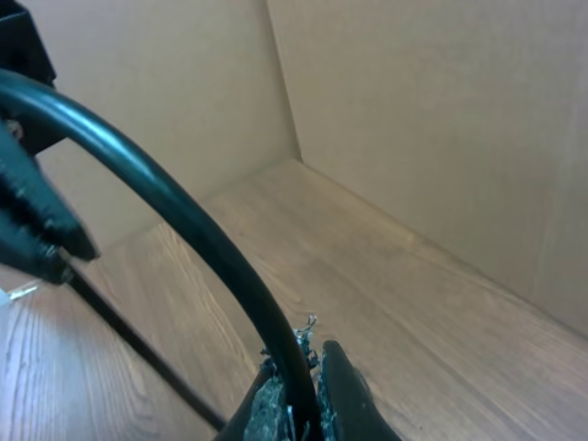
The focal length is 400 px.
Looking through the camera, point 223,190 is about 1.091 metres away.
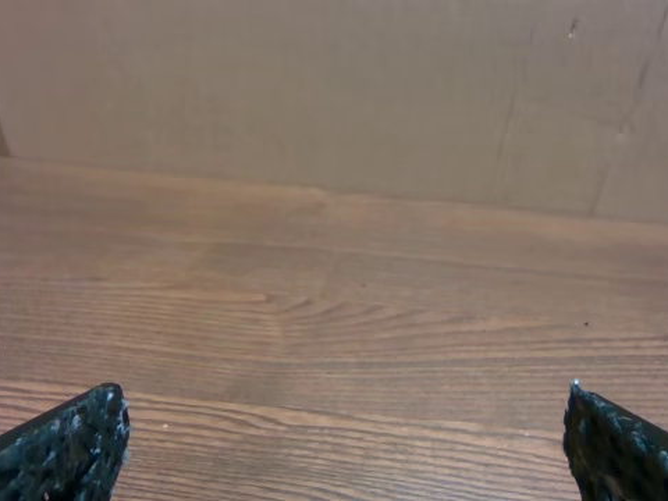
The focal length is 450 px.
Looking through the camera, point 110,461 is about 0.090 metres away.
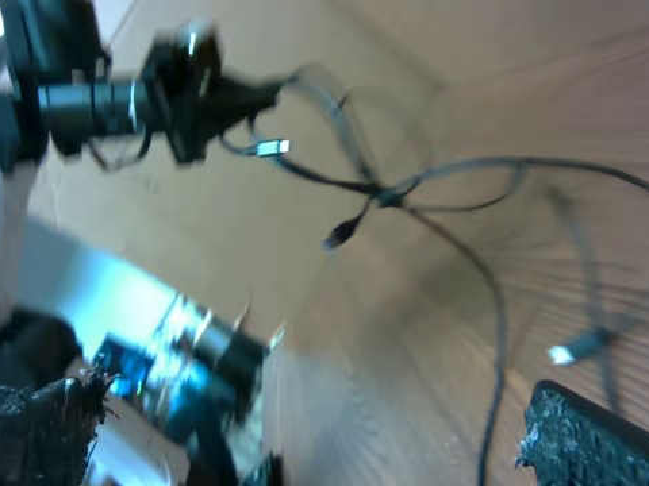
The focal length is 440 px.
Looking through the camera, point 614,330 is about 0.321 metres away.
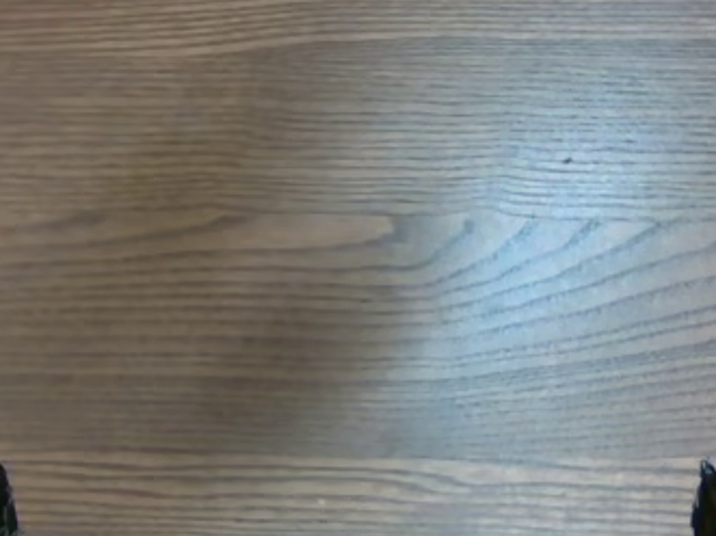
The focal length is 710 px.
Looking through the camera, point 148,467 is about 0.363 metres away.
